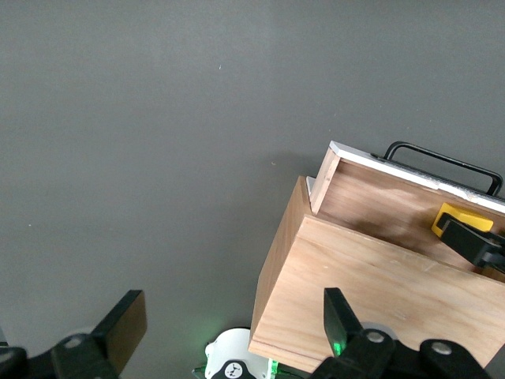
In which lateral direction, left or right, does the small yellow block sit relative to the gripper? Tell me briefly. From what I can see, right.
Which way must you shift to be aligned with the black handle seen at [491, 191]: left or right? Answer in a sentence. I'd say right.
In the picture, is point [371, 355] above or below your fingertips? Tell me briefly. In the picture, point [371, 355] is below the fingertips.
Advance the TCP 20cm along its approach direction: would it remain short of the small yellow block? yep
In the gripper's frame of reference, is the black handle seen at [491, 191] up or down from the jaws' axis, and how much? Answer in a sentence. You'd move 4.0cm up.
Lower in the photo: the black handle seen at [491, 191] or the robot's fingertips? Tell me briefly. The robot's fingertips are lower in the photo.
